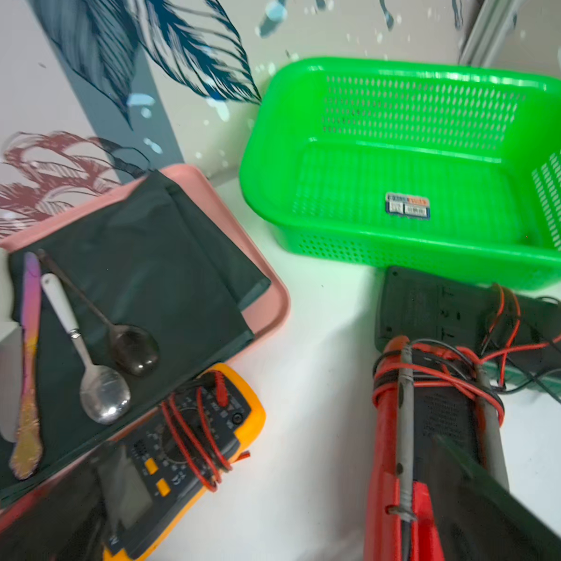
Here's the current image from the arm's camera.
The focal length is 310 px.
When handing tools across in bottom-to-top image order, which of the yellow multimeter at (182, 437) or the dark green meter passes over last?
the dark green meter
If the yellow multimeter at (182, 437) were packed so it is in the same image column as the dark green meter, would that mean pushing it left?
no
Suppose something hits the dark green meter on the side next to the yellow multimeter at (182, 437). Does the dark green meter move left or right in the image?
right
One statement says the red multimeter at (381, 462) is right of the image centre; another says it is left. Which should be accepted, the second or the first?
the first
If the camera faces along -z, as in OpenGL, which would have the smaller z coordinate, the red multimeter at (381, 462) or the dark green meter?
the dark green meter
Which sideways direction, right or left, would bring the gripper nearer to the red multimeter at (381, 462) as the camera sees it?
right
